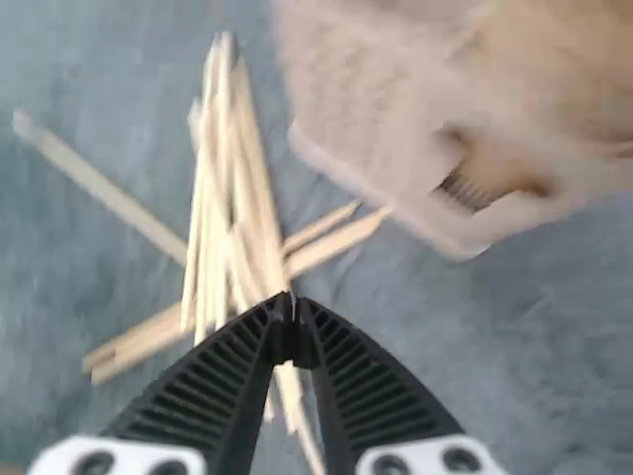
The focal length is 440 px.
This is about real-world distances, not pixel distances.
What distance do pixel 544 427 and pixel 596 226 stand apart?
12.8cm

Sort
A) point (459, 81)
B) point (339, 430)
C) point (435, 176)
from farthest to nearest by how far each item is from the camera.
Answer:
1. point (435, 176)
2. point (459, 81)
3. point (339, 430)

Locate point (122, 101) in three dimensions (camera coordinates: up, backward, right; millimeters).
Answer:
(92, -301, -138)

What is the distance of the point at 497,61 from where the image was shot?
0.130 meters

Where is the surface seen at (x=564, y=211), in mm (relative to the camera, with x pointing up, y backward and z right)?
(10, -165, 87)

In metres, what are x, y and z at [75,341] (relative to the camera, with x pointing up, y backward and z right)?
(-0.063, -0.271, -0.152)

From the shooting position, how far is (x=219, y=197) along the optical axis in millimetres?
279

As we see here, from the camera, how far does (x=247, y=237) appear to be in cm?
27.6

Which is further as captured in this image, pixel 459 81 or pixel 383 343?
pixel 383 343

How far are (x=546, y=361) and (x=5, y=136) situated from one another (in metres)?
0.373

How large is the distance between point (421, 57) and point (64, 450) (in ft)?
0.433

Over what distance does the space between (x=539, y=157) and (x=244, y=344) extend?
0.357ft

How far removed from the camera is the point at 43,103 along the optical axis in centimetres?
30.0

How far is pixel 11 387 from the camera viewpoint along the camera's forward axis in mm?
267

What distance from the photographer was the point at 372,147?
21.7 cm

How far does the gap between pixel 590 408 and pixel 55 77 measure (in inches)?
15.77

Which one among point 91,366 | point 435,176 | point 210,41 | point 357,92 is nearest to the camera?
point 357,92

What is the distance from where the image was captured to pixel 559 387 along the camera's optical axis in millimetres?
265

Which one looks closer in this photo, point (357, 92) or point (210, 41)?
point (357, 92)

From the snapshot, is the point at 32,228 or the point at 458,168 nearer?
the point at 458,168

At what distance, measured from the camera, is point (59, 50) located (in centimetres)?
30.7

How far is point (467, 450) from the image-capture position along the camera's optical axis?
7.7 centimetres

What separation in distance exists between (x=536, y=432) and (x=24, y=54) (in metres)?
0.412
